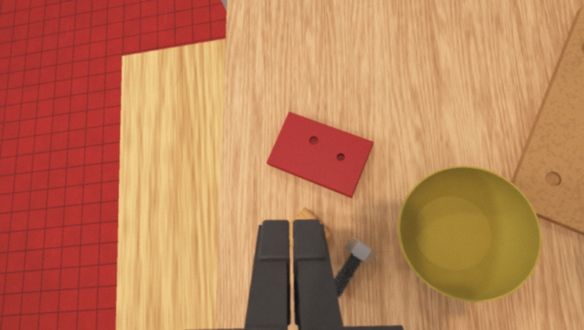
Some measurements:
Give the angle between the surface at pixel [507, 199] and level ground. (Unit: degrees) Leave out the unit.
71
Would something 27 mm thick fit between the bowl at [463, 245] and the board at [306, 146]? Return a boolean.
true
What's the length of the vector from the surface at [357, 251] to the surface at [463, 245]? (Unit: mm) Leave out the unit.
78
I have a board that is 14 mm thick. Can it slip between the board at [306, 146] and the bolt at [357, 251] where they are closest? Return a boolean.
true
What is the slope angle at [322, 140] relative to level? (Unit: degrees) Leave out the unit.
0
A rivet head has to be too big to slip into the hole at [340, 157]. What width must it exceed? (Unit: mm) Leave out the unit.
6
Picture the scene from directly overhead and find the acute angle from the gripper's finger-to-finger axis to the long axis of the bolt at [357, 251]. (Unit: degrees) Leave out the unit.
54
